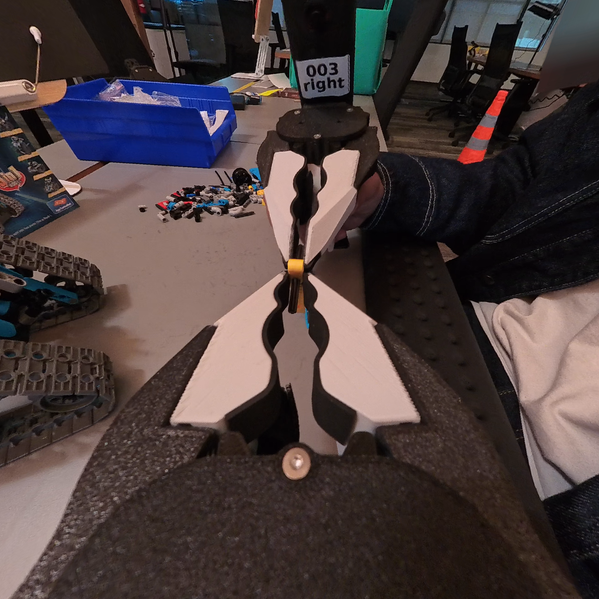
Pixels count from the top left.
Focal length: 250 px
<question>what is distance of the blue bin at (138, 128) to the camera</question>
<answer>about 46 centimeters</answer>
<question>Estimate depth: the tracked robot model at (47, 291).</question>
<answer>about 18 centimeters</answer>
<question>Work out whether the surface at (451, 21) or the surface at (281, 375) is the more distant one.</question>
<answer>the surface at (451, 21)</answer>
<question>Estimate the camera's range to the black perforated mat at (416, 307).</question>
<answer>about 25 centimeters</answer>
<question>What's the range from the camera to the surface at (378, 36)?</question>
<answer>about 102 centimeters</answer>
<question>Which has the larger distance to the camera, the surface at (530, 156) or the surface at (343, 55)?</question>
<answer>the surface at (530, 156)</answer>
